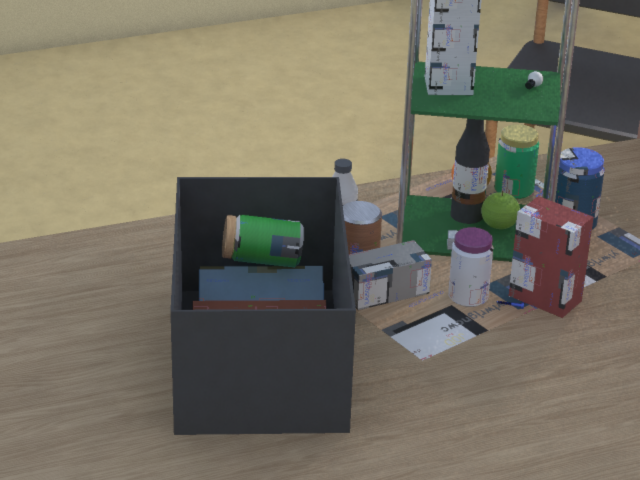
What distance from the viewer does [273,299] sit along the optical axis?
2.524 meters

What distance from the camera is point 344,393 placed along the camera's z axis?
90.58 inches

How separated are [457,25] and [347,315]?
625 mm

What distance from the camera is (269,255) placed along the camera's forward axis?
8.185ft

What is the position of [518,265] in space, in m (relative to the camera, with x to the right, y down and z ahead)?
(0.329, 0.042, 2.620)

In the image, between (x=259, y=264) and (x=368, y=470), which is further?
(x=259, y=264)

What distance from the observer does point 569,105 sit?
12.210ft

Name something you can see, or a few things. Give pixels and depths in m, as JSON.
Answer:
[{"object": "jar", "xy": [580, 181], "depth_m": 2.773}]

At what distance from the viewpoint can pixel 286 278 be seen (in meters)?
2.531

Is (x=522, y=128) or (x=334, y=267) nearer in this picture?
(x=334, y=267)

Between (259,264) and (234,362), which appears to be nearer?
(234,362)

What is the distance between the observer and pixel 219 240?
8.507 ft

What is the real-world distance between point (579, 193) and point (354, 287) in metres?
0.468

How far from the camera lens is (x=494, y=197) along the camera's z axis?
9.208 ft

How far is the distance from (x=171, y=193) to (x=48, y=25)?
1001mm

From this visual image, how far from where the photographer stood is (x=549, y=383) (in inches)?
96.75

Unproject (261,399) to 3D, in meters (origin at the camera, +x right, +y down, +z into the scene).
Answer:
(-0.085, 0.232, 2.299)

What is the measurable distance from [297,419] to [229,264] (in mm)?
390
